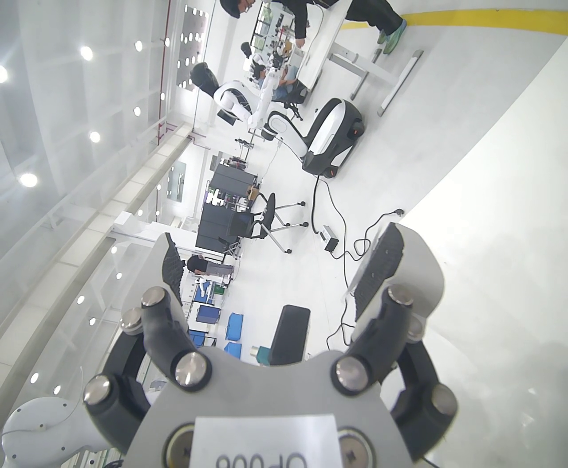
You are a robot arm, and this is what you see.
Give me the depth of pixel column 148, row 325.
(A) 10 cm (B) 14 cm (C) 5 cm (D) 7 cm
(D)
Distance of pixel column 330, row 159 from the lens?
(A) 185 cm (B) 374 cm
(A)
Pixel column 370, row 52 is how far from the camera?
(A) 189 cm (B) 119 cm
(A)
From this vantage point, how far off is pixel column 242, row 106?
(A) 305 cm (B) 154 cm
(B)
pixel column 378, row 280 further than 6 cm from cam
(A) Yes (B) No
(A)
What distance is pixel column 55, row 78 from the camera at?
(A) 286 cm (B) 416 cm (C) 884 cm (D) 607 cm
(A)
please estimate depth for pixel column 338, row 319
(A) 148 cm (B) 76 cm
(A)
